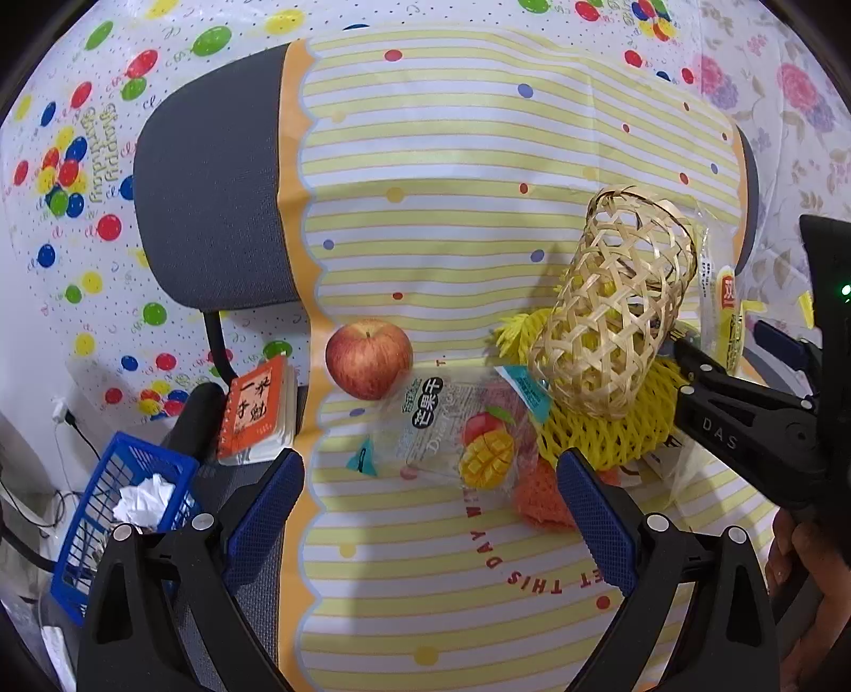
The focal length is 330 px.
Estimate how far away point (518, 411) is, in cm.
21.2
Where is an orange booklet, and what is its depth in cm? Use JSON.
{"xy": [256, 410], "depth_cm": 26.4}
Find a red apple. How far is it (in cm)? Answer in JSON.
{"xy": [368, 358], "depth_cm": 26.9}
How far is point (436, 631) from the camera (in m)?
0.148
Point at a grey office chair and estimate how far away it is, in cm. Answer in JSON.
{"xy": [213, 213], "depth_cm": 23.3}
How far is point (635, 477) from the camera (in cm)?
20.4
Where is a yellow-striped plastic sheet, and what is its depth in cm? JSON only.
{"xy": [479, 133], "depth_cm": 21.8}
